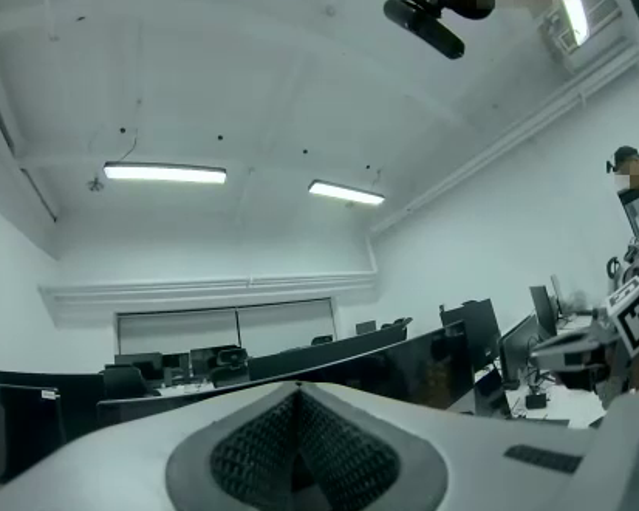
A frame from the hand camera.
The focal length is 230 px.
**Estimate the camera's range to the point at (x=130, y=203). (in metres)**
2.72 meters

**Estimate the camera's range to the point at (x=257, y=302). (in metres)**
3.72 meters

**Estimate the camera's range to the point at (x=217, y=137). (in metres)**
2.34 meters

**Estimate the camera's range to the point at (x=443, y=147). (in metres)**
3.33 meters

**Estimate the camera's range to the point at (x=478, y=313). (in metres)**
1.22 meters

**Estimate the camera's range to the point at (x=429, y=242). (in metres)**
3.73 meters

